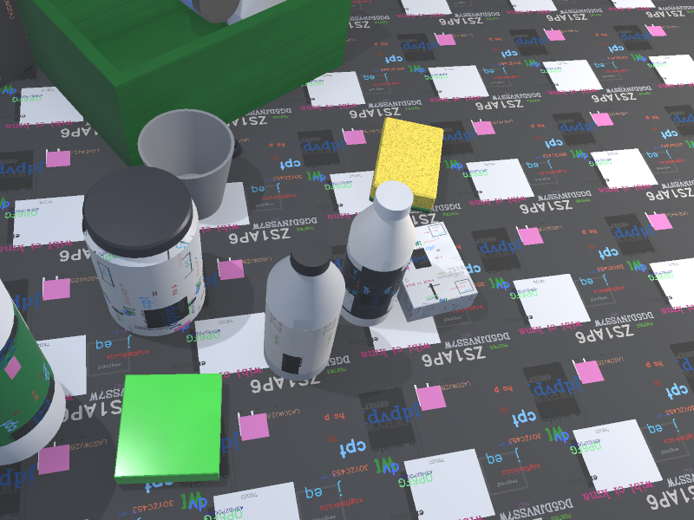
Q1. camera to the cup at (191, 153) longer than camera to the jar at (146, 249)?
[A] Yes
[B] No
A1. A

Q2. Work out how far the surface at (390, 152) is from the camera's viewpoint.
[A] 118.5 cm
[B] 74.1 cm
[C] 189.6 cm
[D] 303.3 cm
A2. B

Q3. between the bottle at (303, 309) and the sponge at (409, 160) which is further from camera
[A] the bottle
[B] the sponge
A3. B

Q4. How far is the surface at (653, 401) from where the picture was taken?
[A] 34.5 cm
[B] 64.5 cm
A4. B

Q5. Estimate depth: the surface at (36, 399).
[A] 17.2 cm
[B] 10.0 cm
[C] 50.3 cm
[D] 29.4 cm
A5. C

